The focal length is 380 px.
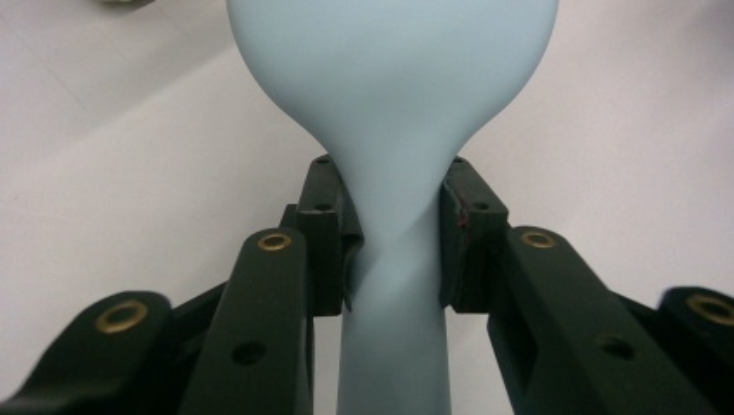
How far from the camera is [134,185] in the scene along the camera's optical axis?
0.165 meters

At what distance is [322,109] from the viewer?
76mm

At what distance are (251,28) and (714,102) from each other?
0.257m

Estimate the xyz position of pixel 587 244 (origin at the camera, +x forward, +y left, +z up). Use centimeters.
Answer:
(17.4, -10.3, -1.7)

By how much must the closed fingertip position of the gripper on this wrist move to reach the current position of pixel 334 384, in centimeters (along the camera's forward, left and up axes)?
(3.9, 1.7, -7.4)

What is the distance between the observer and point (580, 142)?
192mm

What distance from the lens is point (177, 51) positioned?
0.188 m

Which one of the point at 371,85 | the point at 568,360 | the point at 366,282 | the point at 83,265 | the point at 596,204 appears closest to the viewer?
the point at 568,360

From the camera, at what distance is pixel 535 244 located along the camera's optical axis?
0.249ft

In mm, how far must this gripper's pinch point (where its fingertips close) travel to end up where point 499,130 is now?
108

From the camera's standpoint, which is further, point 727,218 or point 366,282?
point 727,218

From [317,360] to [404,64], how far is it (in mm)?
121

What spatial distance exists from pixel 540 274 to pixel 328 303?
0.044m

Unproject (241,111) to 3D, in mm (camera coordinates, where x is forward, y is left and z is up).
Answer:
(181, 61, 46)

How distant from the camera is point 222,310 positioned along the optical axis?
57mm

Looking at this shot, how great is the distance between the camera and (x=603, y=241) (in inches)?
6.91

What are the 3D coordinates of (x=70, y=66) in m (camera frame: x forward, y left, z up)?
(0.180, 0.144, 0.068)

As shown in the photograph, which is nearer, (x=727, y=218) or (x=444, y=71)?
(x=444, y=71)

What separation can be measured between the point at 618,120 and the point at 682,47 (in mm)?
73

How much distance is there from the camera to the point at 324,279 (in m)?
0.081

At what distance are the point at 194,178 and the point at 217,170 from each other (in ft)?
0.034

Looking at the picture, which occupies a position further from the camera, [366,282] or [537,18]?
[366,282]

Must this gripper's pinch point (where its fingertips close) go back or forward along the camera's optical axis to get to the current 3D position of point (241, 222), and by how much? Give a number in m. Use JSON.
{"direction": "forward", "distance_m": 0.056}

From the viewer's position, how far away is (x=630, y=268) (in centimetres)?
17.2

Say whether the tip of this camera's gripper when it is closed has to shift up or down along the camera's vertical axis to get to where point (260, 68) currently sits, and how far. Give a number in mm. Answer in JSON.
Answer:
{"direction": "up", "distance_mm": 23}

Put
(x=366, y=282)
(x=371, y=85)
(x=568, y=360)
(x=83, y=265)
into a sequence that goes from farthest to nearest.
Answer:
(x=83, y=265)
(x=366, y=282)
(x=371, y=85)
(x=568, y=360)
